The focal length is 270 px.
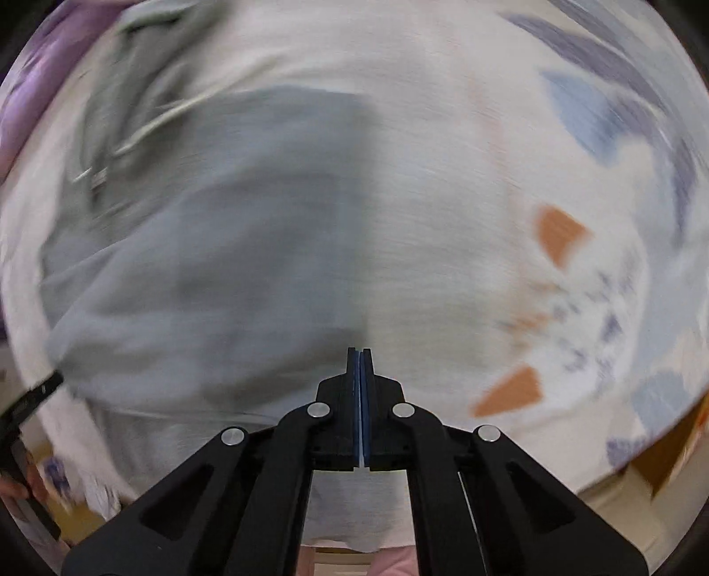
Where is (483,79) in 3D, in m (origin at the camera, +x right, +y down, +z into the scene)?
(0.096, -0.154, 0.140)

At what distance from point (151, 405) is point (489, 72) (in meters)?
0.368

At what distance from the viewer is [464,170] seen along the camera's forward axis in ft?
0.461

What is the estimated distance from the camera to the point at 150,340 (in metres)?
0.149

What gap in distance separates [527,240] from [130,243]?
0.268m

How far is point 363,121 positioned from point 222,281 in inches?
4.89

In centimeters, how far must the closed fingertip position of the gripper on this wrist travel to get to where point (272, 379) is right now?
5.6

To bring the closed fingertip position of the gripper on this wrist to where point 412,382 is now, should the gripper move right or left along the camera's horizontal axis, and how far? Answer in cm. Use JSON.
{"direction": "right", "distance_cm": 3.4}

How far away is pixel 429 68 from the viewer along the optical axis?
0.456 feet

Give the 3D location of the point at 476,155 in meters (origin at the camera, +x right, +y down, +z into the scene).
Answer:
(0.075, -0.081, 0.140)

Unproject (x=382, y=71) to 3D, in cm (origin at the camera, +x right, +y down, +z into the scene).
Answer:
(1.9, -14.6, 14.0)

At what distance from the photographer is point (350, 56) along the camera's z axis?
0.138m

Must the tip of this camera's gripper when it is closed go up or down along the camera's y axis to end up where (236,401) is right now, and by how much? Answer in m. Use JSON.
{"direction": "down", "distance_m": 0.036}

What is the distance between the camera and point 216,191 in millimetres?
136

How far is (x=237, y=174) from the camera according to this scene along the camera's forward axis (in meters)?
0.136

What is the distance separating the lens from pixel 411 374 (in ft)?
0.503

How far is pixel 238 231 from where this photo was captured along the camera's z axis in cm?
13.9

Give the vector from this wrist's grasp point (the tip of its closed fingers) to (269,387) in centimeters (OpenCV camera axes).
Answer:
(-5.2, 2.2, 2.1)

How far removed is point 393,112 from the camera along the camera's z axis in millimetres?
141

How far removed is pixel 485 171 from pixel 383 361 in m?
0.130

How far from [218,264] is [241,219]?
0.028 meters

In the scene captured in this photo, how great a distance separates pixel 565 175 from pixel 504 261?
0.094 meters
